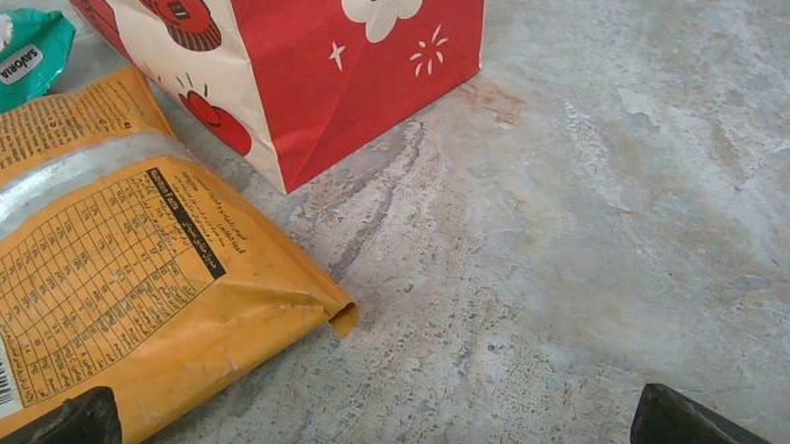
For the next grasp on the flat yellow-orange foil pouch at (106, 290), shift left or shift right?
Answer: left
how much do i slide the jaws over and up or down so they're lined up on the white-and-red paper gift bag at (334, 22)
Answer: left 1.3 cm and up 5.8 cm
What is the projected distance from the fingertips to the flat yellow-orange foil pouch at (106, 290) along the approach direction?
Answer: 3.9 cm
